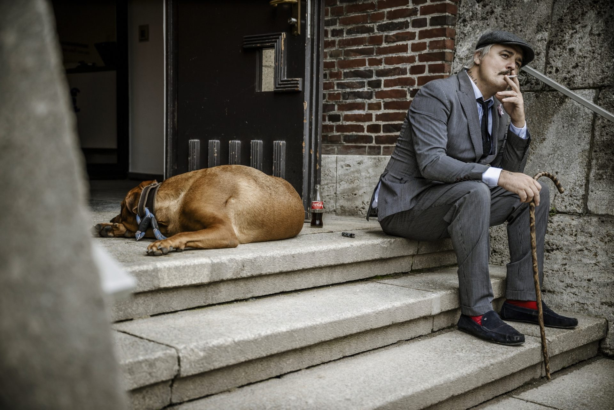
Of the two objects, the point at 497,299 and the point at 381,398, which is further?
the point at 497,299

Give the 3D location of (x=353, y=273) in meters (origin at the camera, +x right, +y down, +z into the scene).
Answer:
(0.26, 0.39, 3.13)

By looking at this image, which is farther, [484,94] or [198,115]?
[198,115]

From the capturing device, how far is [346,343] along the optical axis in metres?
2.51

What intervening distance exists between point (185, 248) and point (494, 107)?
6.72 feet

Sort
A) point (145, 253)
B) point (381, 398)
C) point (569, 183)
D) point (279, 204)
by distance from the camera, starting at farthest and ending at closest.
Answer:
point (569, 183) → point (279, 204) → point (145, 253) → point (381, 398)

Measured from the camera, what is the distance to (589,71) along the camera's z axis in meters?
3.59

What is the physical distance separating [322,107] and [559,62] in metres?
1.73

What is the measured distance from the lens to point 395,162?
3344 mm

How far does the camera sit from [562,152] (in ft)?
12.2

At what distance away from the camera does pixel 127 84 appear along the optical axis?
762cm

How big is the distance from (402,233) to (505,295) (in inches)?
29.4

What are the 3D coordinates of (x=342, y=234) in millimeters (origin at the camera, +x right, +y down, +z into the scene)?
(216, 181, 3346)

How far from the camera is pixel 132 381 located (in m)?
1.73

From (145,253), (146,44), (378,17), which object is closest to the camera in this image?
(145,253)

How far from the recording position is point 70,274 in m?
0.76

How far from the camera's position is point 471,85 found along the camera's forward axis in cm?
323

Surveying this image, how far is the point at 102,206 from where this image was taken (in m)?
4.36

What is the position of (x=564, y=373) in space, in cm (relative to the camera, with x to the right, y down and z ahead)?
(150, 98, 321)

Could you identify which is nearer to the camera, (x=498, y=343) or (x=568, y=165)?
(x=498, y=343)

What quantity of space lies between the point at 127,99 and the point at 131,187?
71.4 inches

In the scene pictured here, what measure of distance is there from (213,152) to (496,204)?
208 centimetres

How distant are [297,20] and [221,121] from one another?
3.11ft
